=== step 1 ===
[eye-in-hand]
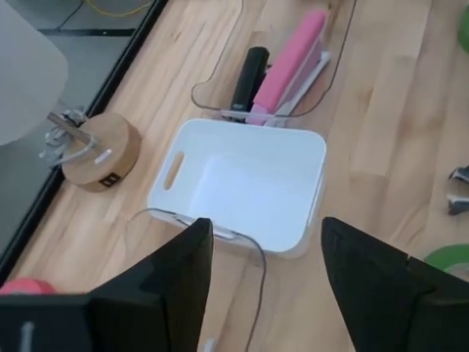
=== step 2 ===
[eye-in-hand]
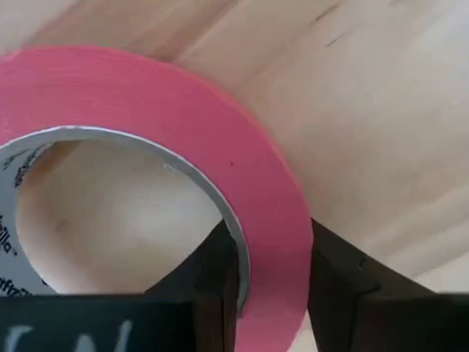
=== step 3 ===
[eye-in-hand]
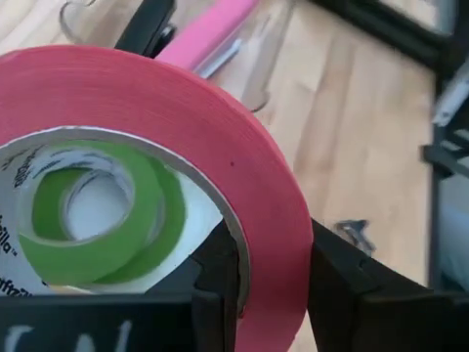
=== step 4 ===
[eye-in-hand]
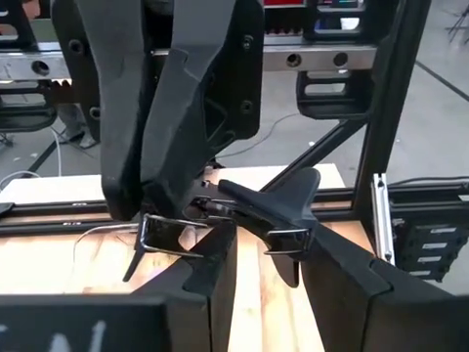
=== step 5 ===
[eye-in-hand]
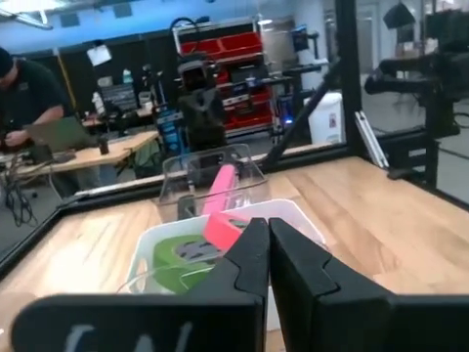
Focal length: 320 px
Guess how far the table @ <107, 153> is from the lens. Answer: Around 1.999 metres
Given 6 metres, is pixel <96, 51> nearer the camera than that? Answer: Yes
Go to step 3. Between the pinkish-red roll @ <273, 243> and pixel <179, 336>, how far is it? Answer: Around 0.052 metres
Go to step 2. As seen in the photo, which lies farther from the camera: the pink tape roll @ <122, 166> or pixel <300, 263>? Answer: The pink tape roll @ <122, 166>
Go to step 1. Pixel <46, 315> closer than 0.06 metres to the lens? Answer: Yes
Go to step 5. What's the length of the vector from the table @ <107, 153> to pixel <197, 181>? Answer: Around 1.495 metres
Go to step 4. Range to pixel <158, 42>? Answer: Around 0.108 metres
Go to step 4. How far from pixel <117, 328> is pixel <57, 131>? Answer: Around 3.251 metres
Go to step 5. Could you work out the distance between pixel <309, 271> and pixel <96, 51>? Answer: Around 4.942 metres
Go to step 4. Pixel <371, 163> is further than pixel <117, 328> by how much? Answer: Around 0.477 metres
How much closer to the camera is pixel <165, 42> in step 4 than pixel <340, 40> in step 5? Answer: 0.601 metres
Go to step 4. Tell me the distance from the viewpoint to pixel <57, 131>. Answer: Around 2.850 metres
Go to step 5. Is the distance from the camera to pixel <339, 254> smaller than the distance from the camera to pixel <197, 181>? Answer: Yes
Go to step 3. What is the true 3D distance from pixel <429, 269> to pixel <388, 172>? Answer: Around 0.130 metres
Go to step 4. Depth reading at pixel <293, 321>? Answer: Around 0.435 metres
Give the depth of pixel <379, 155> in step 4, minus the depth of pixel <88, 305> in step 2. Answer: 0.467 metres
